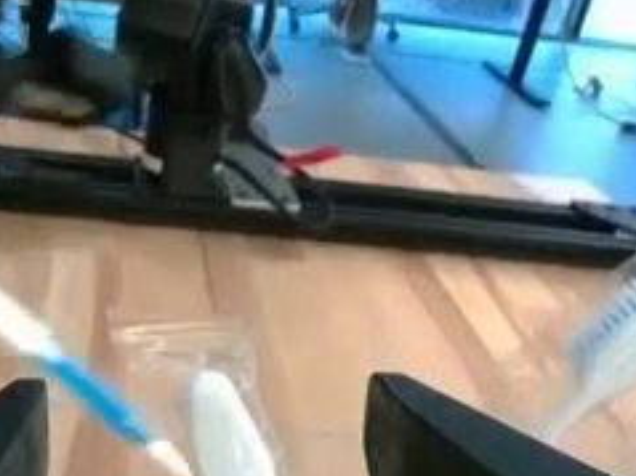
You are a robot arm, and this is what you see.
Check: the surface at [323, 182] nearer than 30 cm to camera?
no

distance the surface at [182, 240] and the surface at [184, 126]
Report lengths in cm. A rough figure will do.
approximately 8 cm

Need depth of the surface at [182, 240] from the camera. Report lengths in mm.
approximately 581 mm

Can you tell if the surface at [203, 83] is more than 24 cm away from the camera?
yes

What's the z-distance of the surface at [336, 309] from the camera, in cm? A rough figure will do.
approximately 55 cm

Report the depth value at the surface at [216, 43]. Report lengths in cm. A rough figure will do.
approximately 55 cm

